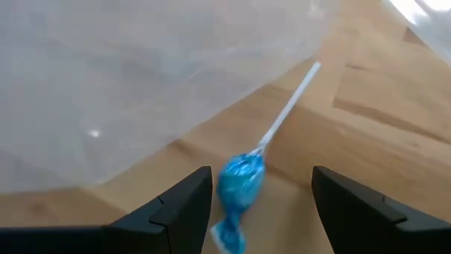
In which direction and by how much should the end effector translate sideways to align with the thin white stick at [289, 104]? 14 mm to the right, more or less.
Up or down from the gripper's aim in the wrist cam: how far to the blue lollipop at [240, 185]? Looks like 3 mm down.
From the wrist camera, does the blue lollipop at [240, 185] show up left or right of the gripper? Pretty sure it's left.
From the hand camera, give the thin white stick at [289, 104]'s vertical offset from the gripper centerline. You need 26 mm up.
